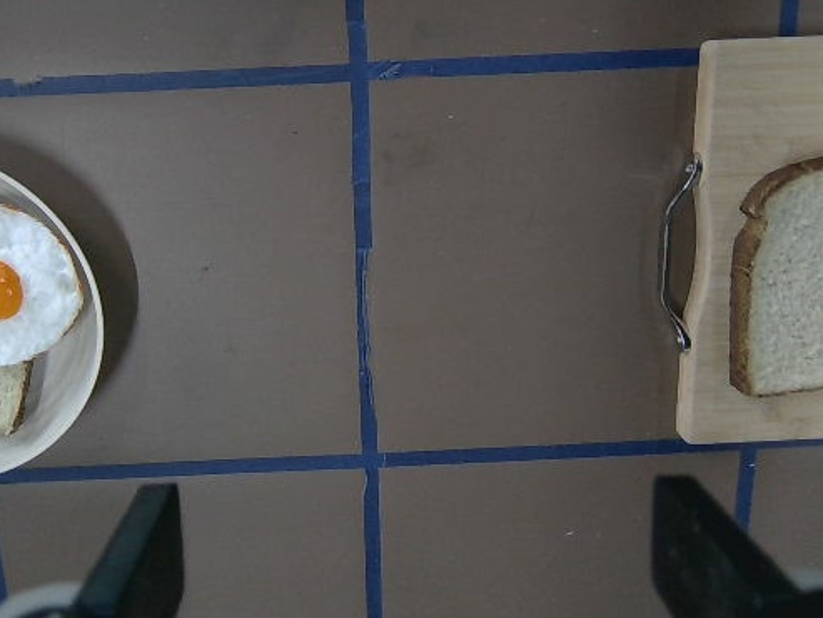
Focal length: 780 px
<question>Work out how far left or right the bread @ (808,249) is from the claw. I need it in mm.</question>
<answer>Right: 238 mm.</answer>
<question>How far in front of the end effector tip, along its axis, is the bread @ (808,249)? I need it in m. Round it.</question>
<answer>~0.27 m.</answer>
